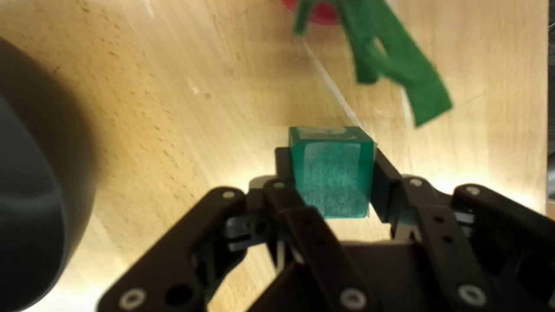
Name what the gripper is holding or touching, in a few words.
A green block
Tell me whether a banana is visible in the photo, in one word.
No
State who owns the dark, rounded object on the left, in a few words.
Can't tell from the photo
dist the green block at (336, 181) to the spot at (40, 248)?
About 185 millimeters
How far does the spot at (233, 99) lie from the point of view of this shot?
About 188 millimeters
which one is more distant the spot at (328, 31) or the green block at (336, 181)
The spot at (328, 31)
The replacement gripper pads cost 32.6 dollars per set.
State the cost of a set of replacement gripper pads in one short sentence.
A set of replacement gripper pads costs 32.6 dollars.
